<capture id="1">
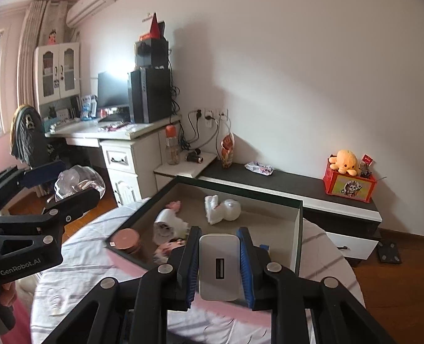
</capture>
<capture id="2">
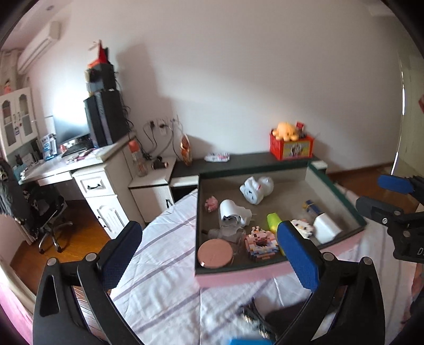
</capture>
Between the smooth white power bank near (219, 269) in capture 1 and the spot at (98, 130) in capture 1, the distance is 138 cm.
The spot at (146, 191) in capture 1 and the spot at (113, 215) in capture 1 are 84 cm apart.
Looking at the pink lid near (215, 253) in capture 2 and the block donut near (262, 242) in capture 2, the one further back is the block donut.
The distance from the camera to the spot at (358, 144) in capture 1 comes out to 99 cm.
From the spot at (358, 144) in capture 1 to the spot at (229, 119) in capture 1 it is 91 cm.
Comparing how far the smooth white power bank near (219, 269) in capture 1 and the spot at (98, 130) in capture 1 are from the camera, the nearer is the smooth white power bank near (219, 269) in capture 1.
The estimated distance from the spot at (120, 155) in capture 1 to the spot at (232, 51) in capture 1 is 98 cm.
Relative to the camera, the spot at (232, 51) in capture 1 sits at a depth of 109 cm.
